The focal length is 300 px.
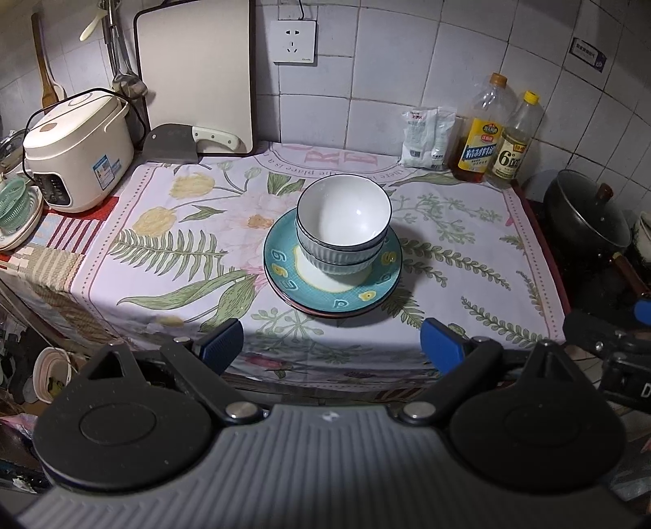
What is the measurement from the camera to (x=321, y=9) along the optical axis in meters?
0.429

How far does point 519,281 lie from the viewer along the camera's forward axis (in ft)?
1.548

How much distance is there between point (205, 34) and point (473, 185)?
2.167ft

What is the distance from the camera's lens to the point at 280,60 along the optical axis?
0.513 m

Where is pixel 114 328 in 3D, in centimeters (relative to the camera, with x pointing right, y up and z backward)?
(-41.9, -15.3, -47.3)

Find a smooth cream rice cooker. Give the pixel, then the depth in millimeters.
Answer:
(77, 150), 409 millimeters

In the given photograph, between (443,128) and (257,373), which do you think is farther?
(443,128)

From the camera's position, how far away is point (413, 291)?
0.451m

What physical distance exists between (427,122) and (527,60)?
0.279 metres

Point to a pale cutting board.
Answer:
(195, 73)

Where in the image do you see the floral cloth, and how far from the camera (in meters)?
(467, 252), 0.505 meters

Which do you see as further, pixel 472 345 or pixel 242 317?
pixel 242 317

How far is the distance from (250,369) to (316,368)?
127mm

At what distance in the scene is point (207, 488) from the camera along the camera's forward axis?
3.6 centimetres

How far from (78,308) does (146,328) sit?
0.193m

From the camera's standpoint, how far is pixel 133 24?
0.405 m

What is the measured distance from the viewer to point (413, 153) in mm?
611

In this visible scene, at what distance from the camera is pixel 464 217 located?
0.562 meters

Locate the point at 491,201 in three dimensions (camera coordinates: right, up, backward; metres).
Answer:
(0.366, 0.111, -0.603)

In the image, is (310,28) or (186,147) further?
(186,147)
